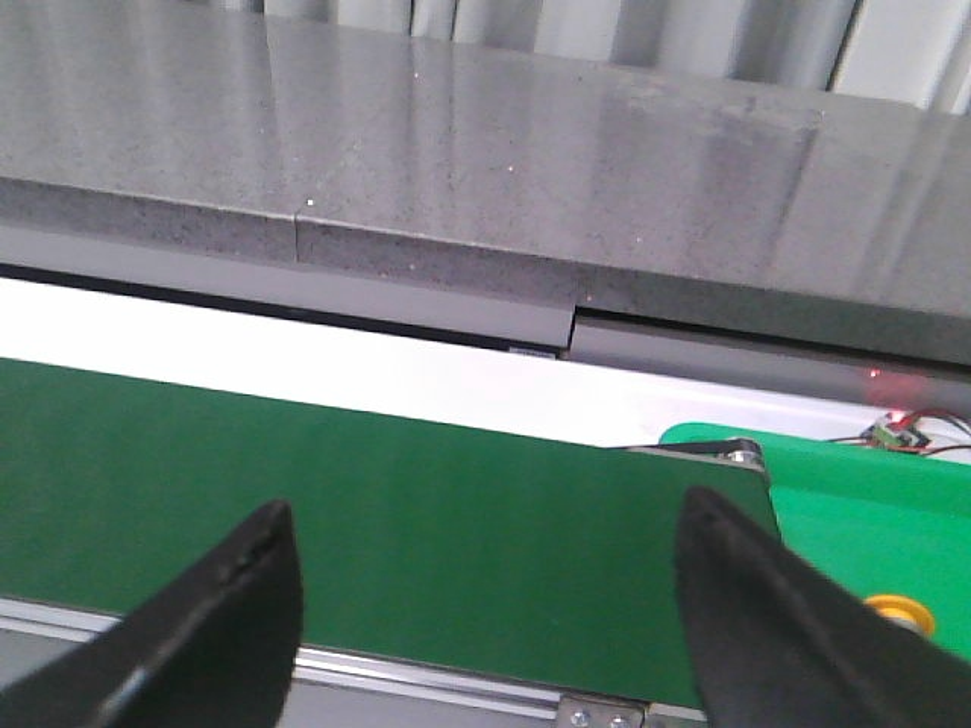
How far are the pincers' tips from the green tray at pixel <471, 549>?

24.6 centimetres.

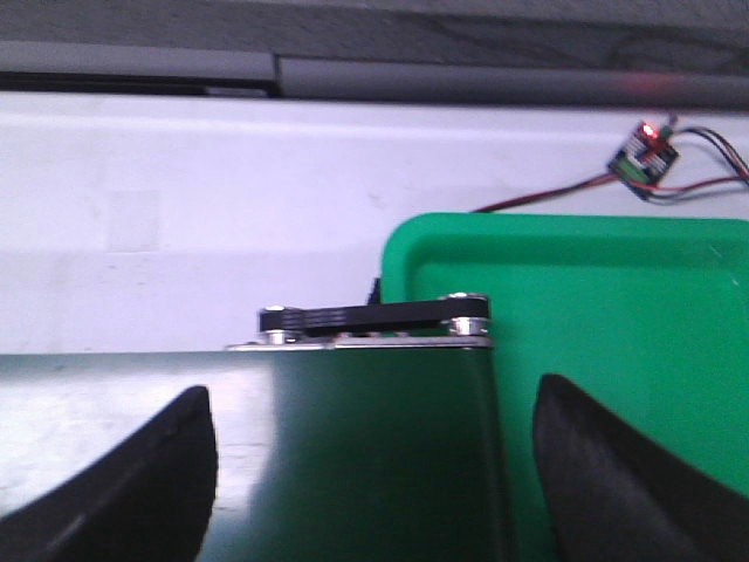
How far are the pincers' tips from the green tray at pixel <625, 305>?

29.8 centimetres.

